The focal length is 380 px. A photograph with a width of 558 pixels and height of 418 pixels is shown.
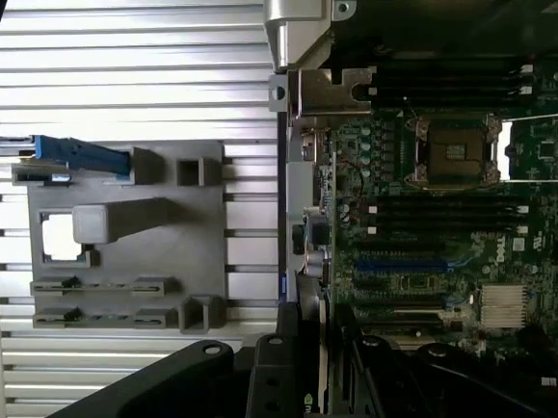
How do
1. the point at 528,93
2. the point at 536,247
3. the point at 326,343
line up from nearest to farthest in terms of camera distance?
the point at 326,343 < the point at 528,93 < the point at 536,247

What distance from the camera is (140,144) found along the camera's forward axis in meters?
0.417

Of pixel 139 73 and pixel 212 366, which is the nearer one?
pixel 212 366

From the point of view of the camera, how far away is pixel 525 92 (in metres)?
0.354

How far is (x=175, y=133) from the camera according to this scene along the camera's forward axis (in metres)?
0.418

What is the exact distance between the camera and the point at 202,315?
0.412 meters

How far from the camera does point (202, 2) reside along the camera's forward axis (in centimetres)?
40.5

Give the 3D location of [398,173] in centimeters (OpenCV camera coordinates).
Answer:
(12.1, -3.6, 38.4)

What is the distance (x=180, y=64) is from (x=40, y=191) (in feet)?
0.684

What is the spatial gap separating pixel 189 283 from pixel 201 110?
0.625 ft

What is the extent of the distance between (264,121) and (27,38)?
0.911 ft

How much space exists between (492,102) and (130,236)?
40.4cm

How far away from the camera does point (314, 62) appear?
0.251 metres

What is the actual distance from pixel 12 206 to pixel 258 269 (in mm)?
290

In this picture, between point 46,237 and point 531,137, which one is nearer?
point 531,137

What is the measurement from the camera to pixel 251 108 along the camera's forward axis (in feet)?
1.348

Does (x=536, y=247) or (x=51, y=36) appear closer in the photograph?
(x=536, y=247)

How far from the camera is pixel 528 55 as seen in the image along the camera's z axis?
35.9 centimetres

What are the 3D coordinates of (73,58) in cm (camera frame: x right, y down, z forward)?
(-22.6, -16.6, 42.0)

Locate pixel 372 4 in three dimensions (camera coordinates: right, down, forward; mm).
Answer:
(60, -132, 243)

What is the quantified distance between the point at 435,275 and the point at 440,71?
20.7 cm

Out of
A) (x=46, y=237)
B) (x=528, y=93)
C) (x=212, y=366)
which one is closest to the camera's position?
(x=212, y=366)

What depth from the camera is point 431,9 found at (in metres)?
0.254
